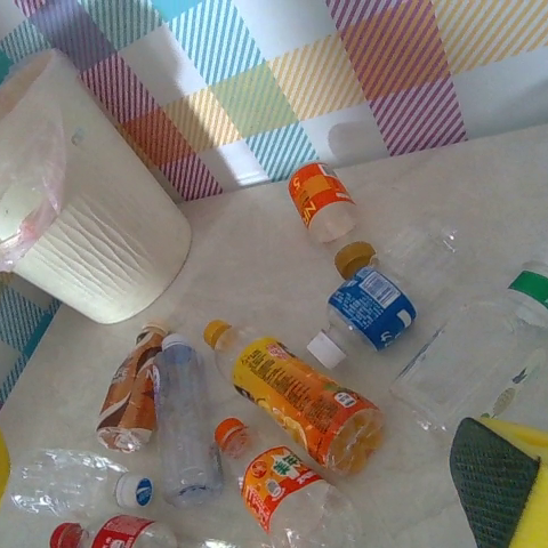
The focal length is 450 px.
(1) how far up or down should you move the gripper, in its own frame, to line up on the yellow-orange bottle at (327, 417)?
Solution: Move 0.166 m down.
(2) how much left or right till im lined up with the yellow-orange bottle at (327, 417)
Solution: Approximately 0.075 m right.
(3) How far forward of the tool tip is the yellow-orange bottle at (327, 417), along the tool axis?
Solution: About 0.182 m along the axis.
